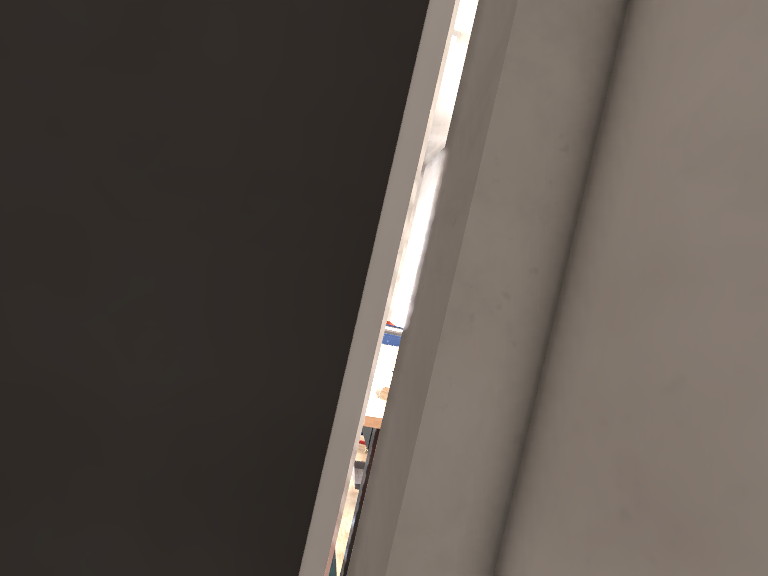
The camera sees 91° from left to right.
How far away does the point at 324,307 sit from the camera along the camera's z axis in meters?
0.430

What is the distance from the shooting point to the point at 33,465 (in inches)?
15.26

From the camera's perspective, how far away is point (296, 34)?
409 millimetres

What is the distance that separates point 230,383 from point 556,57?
449 millimetres

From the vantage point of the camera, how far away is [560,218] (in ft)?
1.099

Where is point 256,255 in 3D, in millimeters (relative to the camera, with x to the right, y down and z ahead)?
(-140, -36, 414)

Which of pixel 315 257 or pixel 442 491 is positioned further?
pixel 315 257

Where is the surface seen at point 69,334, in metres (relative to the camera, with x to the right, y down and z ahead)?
(-0.322, 0.048, 0.387)

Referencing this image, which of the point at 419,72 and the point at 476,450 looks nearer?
the point at 476,450

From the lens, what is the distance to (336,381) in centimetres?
43.7

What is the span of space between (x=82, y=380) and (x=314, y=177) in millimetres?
322

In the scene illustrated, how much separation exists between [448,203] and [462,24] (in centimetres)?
207.2

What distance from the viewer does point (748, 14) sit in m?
0.224

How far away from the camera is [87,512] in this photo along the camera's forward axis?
1.308 ft

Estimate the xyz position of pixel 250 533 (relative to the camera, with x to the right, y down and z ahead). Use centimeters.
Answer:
(-15.1, 27.8, 42.9)

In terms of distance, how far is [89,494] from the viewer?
398 millimetres

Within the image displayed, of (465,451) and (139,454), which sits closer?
(465,451)

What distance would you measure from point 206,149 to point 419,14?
0.283 meters

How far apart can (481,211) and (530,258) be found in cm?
6.1

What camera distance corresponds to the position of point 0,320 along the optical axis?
0.376 m

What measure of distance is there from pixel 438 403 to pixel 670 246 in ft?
0.666
